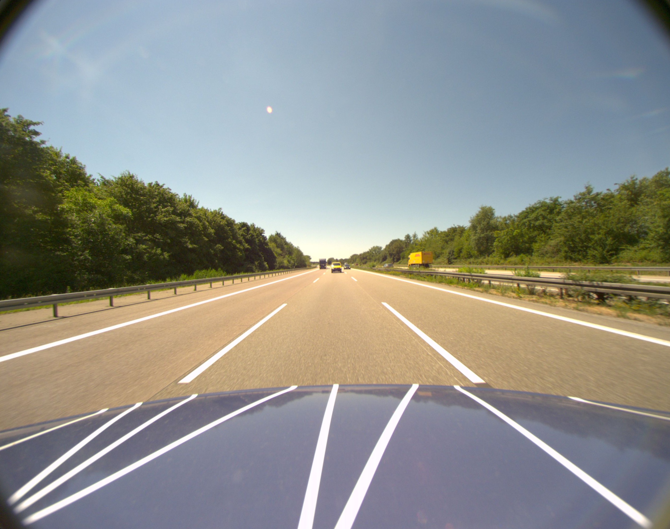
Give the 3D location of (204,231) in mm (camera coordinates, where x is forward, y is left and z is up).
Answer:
(35703, 20050, 5400)

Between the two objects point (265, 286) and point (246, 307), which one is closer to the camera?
point (246, 307)

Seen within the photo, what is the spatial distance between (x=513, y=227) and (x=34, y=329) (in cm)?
5253

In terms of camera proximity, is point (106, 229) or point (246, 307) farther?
point (106, 229)

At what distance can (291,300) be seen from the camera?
36.7ft

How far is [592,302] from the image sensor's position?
757 cm

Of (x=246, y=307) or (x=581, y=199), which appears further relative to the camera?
(x=581, y=199)

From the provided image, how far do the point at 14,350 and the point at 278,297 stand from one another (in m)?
8.24

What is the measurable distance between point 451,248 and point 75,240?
66.8m

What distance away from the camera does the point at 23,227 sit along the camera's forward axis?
1309 centimetres

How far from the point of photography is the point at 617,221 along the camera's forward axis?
88.1 ft

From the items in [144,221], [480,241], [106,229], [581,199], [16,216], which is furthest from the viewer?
[480,241]

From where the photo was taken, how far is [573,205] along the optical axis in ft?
99.2

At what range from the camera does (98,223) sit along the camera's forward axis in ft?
56.6

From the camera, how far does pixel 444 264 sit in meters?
57.1

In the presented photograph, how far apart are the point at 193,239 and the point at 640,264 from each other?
4945 cm

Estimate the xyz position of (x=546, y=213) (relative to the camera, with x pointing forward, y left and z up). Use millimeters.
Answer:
(37800, -33805, 8560)

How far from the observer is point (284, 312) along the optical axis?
8287 mm

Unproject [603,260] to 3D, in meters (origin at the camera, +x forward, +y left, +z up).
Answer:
(27.26, -30.98, 0.76)

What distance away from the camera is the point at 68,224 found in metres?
16.1

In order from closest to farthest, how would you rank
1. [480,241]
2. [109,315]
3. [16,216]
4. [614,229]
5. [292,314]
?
[292,314], [109,315], [16,216], [614,229], [480,241]

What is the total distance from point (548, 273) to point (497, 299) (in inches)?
963

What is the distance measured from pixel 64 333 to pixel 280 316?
18.8ft
